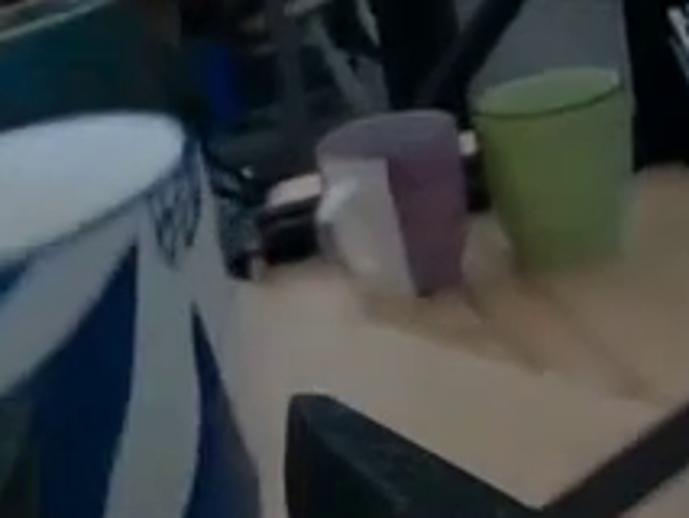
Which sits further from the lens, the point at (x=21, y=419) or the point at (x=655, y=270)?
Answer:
The point at (x=655, y=270)
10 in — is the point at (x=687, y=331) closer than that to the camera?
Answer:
No
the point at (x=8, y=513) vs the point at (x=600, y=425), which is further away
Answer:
The point at (x=600, y=425)
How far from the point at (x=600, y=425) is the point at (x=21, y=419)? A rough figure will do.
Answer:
7 in
